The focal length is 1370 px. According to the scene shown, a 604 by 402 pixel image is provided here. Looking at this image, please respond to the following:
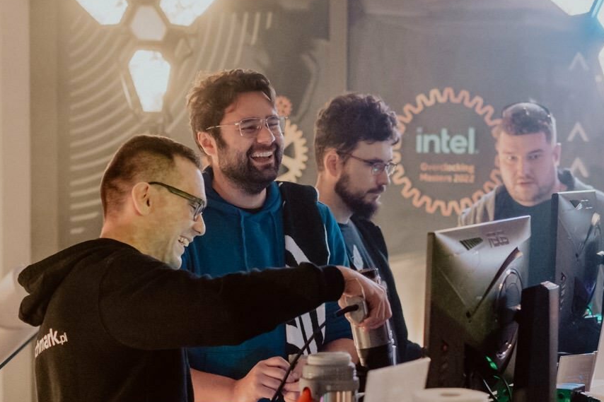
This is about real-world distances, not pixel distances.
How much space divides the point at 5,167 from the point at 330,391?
168 inches

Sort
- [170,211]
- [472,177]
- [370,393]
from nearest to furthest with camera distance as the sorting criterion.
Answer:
[370,393], [170,211], [472,177]

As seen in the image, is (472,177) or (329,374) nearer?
(329,374)

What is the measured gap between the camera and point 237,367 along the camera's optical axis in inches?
123

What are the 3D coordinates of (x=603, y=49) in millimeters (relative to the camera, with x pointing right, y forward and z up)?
(1169, 5272, 587)

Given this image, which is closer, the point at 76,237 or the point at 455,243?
the point at 455,243

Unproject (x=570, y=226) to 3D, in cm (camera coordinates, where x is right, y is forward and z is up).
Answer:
(62, 312, -6)

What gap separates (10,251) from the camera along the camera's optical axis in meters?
6.27

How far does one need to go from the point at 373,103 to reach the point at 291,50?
2095mm

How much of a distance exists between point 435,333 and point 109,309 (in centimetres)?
59

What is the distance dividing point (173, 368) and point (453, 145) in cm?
334

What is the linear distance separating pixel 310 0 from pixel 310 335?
275 centimetres

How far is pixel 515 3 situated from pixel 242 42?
1.19m

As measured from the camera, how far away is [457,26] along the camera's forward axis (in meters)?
5.76

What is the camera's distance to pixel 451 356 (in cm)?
246

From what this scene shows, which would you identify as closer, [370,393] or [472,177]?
[370,393]

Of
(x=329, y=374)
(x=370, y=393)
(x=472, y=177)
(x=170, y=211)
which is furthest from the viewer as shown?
(x=472, y=177)

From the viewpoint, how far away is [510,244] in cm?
270

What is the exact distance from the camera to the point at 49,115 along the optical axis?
6304 mm

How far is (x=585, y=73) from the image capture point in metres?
5.59

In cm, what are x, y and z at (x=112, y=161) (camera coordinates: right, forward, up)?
(-38, 276, 8)

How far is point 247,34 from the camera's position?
6.00 meters

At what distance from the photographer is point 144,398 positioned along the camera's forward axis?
2539 millimetres
